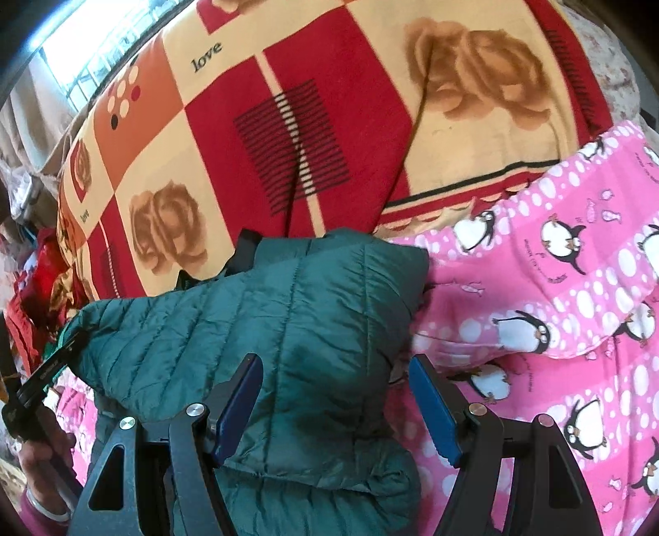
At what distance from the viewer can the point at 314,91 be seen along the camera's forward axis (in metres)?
0.221

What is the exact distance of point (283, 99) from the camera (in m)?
0.230

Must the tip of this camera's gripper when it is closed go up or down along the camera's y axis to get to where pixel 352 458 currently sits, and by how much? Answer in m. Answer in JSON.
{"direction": "down", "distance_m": 0.061}

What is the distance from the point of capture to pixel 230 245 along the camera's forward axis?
31.8cm

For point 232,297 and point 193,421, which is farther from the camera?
point 232,297

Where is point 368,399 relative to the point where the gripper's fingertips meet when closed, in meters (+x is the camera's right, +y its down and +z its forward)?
(0.022, 0.030, 0.019)

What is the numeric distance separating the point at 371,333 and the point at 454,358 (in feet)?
0.239

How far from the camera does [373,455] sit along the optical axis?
0.127 metres

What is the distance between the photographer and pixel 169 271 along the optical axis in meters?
0.364

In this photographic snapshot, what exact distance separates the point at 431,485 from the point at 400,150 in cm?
29.4

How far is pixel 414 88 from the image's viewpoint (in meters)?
0.197

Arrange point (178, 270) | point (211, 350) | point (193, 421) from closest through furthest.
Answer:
1. point (193, 421)
2. point (211, 350)
3. point (178, 270)

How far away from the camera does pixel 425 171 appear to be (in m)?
0.233

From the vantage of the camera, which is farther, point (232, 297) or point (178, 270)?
point (178, 270)

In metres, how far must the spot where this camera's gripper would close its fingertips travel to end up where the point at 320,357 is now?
0.029

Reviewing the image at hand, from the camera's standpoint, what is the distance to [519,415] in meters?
0.135

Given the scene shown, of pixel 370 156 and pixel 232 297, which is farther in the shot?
pixel 370 156

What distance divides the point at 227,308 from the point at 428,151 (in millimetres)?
252

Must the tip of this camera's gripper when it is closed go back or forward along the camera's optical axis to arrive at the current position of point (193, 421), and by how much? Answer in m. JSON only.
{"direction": "back", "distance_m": 0.064}

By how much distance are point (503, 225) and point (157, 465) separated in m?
0.290

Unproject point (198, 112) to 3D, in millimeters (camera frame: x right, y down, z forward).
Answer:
(-181, -244, 246)

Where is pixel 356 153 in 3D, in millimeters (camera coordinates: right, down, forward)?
(26, -148, 243)

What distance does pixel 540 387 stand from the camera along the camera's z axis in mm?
141

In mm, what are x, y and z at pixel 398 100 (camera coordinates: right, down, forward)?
(71, -203, 207)

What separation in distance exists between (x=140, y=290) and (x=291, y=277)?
1.355 ft

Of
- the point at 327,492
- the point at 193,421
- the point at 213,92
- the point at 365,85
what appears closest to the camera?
the point at 193,421

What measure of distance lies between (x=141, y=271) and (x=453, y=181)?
0.521m
